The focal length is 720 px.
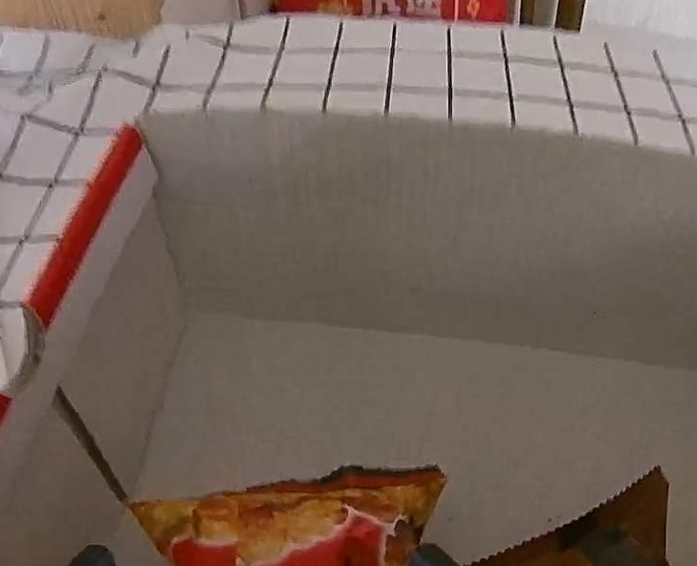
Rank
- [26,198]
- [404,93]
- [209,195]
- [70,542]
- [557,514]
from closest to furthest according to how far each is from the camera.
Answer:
[70,542] < [557,514] < [209,195] < [26,198] < [404,93]

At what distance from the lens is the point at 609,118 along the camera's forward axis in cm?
41.5

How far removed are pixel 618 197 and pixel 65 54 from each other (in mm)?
412

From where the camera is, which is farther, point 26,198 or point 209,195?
point 26,198

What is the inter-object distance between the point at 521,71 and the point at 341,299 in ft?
0.790

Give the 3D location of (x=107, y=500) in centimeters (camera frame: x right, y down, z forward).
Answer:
(-8.7, 7.7, 24.0)

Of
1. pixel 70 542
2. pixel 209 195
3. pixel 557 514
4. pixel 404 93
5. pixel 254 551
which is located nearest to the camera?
pixel 254 551

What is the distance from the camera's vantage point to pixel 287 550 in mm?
182

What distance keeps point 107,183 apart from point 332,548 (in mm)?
137

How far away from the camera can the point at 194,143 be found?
25.4 centimetres

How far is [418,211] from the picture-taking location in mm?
262

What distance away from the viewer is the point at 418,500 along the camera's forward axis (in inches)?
8.24

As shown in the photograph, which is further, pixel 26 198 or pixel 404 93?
pixel 404 93

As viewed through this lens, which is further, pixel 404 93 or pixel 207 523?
pixel 404 93

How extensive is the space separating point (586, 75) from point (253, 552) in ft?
1.263

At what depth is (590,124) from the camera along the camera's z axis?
1.344 ft

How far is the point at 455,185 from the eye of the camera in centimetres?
25.2

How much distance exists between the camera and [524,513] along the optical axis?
0.249 meters

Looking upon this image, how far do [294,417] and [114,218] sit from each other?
10.7 cm

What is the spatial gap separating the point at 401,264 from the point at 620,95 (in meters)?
0.247

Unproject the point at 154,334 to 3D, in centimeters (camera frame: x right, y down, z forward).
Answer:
(-7.6, 1.9, 27.6)

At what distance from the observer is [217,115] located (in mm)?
246

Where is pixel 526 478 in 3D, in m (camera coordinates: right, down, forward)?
(0.068, 0.072, 0.259)
